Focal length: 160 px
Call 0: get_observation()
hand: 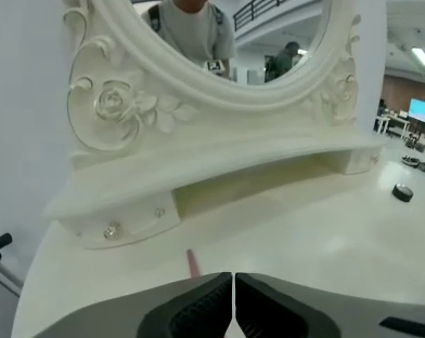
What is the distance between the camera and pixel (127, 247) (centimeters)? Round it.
22 cm
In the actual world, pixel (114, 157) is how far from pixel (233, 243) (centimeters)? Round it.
24 cm
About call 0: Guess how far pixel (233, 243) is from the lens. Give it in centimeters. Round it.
21 cm
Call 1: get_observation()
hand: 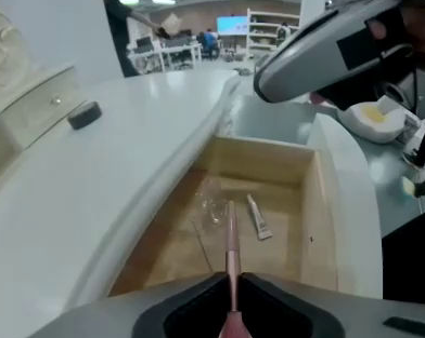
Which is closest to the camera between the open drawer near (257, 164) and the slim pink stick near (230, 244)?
The slim pink stick
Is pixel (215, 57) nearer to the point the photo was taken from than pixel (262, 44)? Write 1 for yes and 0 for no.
0
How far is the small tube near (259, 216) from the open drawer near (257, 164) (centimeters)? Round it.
9 cm
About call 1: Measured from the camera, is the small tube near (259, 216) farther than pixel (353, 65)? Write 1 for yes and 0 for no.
1
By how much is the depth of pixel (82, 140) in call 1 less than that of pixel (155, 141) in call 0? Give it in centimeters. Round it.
11 cm
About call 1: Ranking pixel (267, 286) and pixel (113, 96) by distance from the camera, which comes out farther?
Pixel (113, 96)
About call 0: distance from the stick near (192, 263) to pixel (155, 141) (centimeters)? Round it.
21 cm
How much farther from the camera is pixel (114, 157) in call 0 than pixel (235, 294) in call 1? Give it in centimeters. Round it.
18 cm
